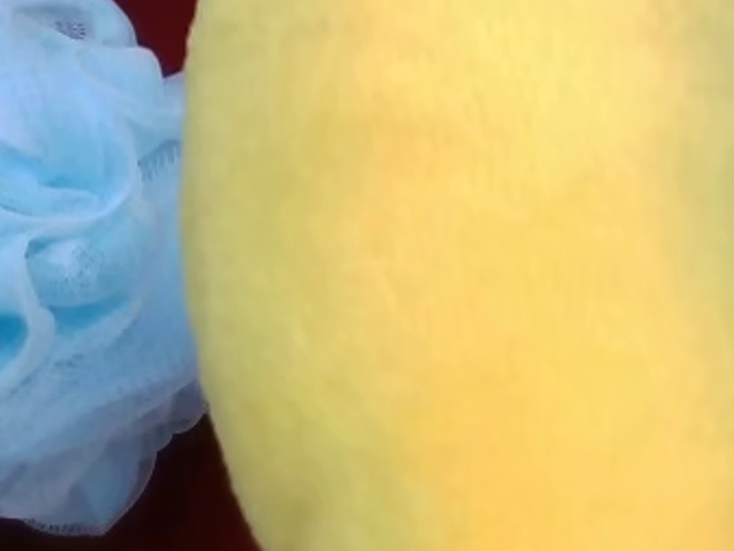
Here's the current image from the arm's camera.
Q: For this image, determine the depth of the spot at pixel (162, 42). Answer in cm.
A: About 38.8 centimeters from the camera.
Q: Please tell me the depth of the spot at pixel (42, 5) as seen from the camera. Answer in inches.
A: About 12.6 inches from the camera.
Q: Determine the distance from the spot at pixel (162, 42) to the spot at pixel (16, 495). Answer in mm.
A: Close to 144 millimeters.
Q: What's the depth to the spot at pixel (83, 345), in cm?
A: Roughly 28.2 centimeters.
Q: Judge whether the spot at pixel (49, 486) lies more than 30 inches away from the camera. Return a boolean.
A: False
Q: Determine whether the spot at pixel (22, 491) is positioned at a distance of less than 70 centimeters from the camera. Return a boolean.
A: True
